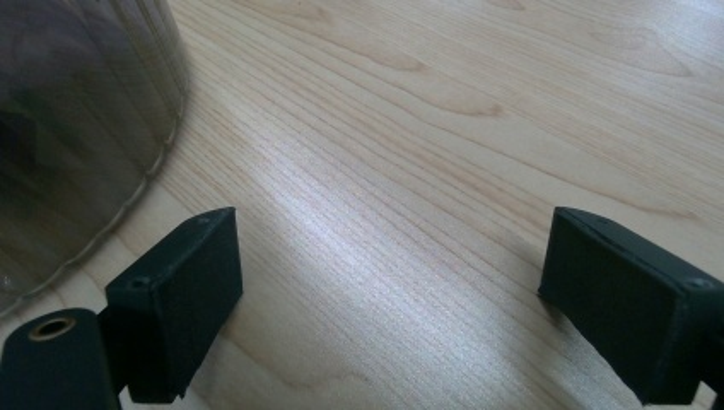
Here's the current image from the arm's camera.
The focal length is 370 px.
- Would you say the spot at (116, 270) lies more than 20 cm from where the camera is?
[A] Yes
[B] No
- [B]
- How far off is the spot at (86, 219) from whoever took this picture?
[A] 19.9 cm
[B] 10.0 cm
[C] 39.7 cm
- [B]
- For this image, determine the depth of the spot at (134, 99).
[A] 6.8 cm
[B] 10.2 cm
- [B]
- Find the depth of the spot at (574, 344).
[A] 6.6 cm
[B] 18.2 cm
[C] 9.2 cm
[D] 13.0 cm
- [C]
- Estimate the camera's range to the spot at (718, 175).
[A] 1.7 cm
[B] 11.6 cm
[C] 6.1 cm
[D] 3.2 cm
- [B]
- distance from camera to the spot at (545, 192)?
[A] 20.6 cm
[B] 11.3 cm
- [B]
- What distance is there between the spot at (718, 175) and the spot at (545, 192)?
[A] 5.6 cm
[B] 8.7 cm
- [A]
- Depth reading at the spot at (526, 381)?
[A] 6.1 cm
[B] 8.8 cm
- [B]
